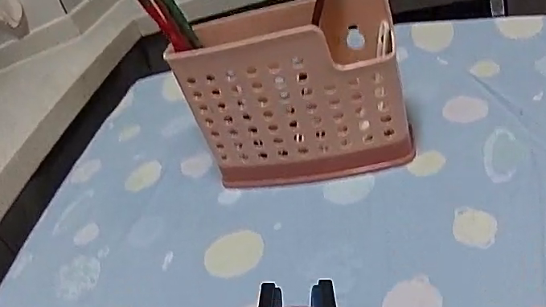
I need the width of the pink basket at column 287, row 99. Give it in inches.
7.0 inches
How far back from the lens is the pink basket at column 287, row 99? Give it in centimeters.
40.4 centimeters
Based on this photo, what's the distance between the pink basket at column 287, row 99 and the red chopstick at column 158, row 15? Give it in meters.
0.138 meters
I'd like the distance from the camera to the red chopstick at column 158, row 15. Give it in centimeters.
40.9 centimeters
